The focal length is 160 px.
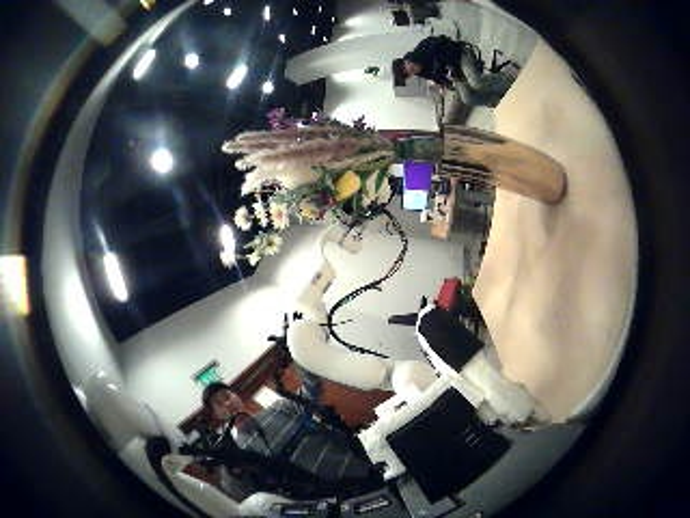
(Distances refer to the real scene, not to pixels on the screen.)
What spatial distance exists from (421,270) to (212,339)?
135.06 inches

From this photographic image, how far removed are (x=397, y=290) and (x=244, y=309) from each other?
257.9 centimetres

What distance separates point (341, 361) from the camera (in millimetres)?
358

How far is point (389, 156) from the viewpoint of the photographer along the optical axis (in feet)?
0.763

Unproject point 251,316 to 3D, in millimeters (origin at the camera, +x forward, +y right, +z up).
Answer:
(2417, -1455, -1008)

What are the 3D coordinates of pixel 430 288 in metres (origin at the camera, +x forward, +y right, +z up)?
(2.328, 1.396, -0.513)

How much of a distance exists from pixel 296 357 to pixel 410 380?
0.921ft

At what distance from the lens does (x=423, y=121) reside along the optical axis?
9.729 ft

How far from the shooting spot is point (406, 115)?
10.076ft

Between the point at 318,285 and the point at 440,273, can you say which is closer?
the point at 318,285

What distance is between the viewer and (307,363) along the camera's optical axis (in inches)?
14.16

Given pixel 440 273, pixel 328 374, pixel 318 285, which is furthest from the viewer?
pixel 440 273

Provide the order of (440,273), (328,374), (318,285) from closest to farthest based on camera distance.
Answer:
(328,374) → (318,285) → (440,273)

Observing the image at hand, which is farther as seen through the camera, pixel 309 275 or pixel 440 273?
pixel 440 273

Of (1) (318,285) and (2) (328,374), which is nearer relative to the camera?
(2) (328,374)

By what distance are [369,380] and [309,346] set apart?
171 mm

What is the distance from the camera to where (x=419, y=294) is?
91.45 inches

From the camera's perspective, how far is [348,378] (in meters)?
0.339

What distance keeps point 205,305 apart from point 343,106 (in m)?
5.802

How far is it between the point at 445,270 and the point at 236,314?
3.549 meters

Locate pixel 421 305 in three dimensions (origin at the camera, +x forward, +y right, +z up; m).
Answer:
(1.916, 1.039, -0.642)

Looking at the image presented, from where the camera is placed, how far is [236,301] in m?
2.738

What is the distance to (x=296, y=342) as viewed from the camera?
37.8 centimetres
